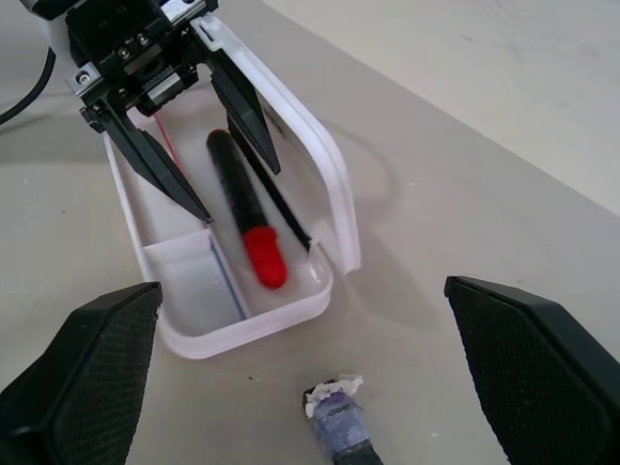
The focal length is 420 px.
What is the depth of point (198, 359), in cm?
19.6
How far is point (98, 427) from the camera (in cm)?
6.6
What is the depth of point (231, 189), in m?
0.25
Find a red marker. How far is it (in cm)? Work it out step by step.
Location: (260, 237)
Endpoints: (233, 214), (259, 204)
Size in the image = sqrt((259 - 233)^2 + (214 - 204)^2) = 28 px
Physical size ≈ 1.6 cm
Depth = focal length * physical size / size in the image = 420 * 1.6 / 28 = 24.0 cm
